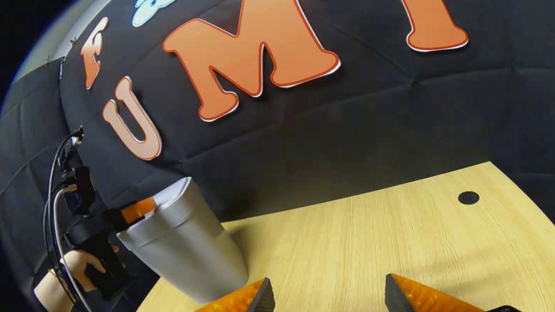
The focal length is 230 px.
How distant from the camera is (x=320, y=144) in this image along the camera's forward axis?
52.8 cm

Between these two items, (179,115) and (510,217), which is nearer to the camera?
(510,217)

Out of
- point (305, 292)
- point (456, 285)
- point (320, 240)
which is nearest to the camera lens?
point (456, 285)

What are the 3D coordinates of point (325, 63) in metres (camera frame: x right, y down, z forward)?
(0.089, -0.222, 0.427)

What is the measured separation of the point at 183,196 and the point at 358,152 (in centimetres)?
40.8

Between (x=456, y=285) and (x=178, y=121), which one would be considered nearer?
(x=456, y=285)

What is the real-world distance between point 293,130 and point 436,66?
14.47 inches

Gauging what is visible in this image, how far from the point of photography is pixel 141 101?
0.563 meters

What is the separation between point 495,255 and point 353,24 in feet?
1.847

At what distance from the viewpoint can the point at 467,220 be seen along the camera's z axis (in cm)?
31.7

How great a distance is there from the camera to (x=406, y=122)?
0.447 meters

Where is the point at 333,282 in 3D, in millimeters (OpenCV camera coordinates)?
(97, 269, 355)

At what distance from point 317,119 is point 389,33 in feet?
0.891

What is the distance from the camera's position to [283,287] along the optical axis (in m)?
0.397

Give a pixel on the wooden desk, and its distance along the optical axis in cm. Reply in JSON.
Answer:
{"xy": [404, 241], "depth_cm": 36.5}

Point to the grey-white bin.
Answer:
(182,251)

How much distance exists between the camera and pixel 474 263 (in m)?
0.224

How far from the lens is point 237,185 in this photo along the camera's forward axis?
65.2 centimetres

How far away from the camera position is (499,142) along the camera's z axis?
0.375 m
